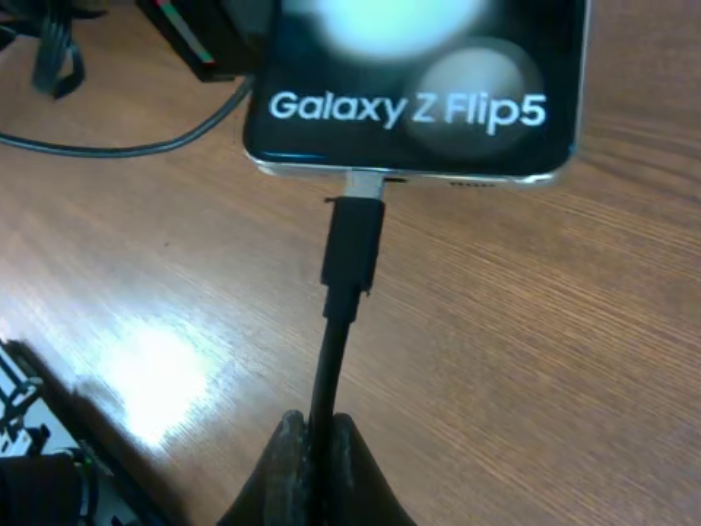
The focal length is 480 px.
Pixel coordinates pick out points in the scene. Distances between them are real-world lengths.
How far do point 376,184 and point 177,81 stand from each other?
0.439 meters

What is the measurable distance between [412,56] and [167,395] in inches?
13.03

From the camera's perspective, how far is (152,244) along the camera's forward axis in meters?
0.412

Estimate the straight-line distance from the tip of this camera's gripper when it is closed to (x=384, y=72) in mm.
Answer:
78

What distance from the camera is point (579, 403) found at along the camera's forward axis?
0.810 feet

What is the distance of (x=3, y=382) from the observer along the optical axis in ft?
1.357

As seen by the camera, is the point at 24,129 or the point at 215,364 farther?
the point at 24,129

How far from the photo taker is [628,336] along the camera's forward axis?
24.7 cm

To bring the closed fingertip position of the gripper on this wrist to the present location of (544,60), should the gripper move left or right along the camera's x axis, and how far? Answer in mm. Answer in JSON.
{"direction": "right", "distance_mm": 44}

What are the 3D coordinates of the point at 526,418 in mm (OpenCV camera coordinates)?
(92, 82, 255)

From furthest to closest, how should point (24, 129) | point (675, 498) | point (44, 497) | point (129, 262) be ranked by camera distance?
point (24, 129)
point (129, 262)
point (44, 497)
point (675, 498)

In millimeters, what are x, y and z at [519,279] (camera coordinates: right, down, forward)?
(96, 10, 276)

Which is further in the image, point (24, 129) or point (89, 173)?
point (24, 129)

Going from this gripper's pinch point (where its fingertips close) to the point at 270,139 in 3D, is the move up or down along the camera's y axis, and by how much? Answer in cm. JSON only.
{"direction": "up", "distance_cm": 6.2}

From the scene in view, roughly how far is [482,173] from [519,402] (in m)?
0.198

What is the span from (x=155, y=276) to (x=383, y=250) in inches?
8.15

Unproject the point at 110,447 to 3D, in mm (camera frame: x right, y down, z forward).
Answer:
(-192, 148, 367)

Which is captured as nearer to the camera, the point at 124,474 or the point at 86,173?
the point at 124,474

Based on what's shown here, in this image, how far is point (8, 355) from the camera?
42.5 centimetres

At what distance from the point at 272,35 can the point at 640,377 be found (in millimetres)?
233

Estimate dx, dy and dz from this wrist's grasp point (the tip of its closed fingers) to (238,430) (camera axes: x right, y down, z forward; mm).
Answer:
(-72, 81, 228)

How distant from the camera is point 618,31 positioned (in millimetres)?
294

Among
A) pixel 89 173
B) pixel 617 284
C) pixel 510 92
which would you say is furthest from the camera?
pixel 89 173

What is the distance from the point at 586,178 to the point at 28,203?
55.8cm

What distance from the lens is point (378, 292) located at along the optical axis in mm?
309

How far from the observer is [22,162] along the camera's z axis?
0.550 m

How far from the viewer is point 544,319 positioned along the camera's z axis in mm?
265
